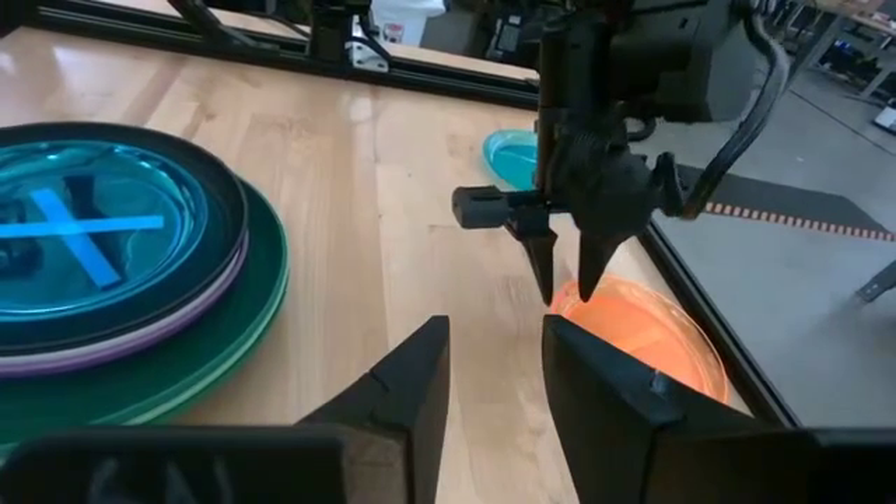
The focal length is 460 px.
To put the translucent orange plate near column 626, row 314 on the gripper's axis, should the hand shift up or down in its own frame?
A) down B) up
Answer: A) down
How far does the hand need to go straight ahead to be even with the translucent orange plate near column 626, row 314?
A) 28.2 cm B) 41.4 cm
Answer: A) 28.2 cm
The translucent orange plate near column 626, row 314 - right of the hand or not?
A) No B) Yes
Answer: B) Yes
